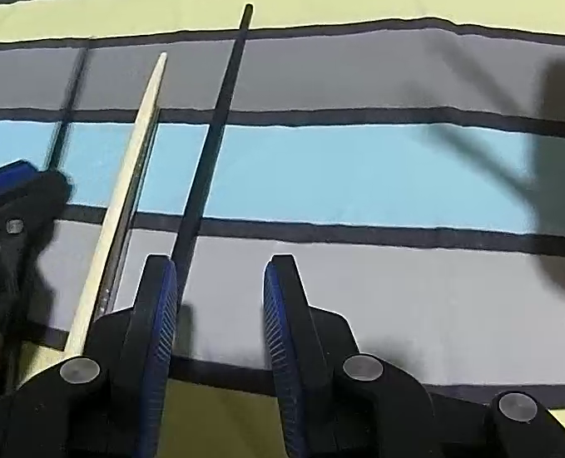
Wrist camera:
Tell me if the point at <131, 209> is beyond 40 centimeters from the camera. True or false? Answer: False
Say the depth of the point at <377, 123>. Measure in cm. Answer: Approx. 19.1 centimeters
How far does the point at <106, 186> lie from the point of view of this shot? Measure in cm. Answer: Approx. 19.5 centimeters
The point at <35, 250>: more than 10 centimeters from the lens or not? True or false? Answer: True
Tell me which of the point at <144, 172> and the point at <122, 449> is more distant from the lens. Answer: The point at <144, 172>
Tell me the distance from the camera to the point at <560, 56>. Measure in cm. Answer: Approx. 19.4 centimeters
